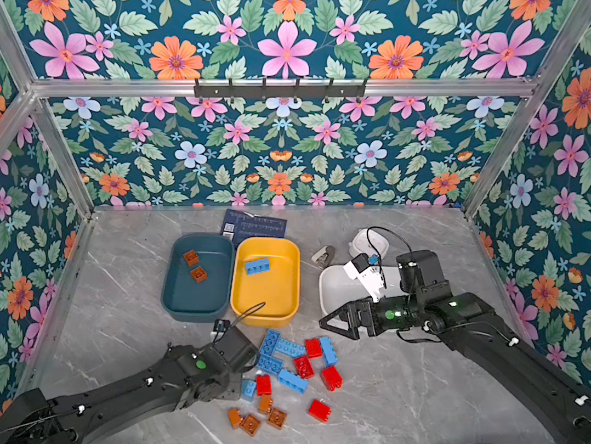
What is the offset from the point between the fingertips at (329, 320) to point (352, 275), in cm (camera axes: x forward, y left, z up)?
-4.0, -3.5, 9.0
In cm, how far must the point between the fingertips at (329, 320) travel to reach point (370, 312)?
11.2
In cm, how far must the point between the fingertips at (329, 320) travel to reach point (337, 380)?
17.9
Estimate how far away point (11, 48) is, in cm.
86.7
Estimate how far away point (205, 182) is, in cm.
118.9
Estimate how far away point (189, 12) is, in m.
0.830
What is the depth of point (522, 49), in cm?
88.6
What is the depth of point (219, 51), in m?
0.893
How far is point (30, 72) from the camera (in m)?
0.922
